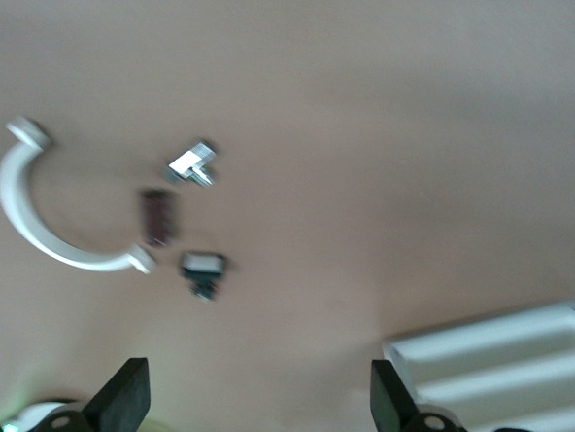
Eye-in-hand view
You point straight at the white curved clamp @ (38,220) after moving 27.7 cm left and 5.8 cm up.
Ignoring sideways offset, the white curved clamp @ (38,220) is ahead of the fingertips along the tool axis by 27.7 cm.
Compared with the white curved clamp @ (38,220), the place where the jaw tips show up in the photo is lower.
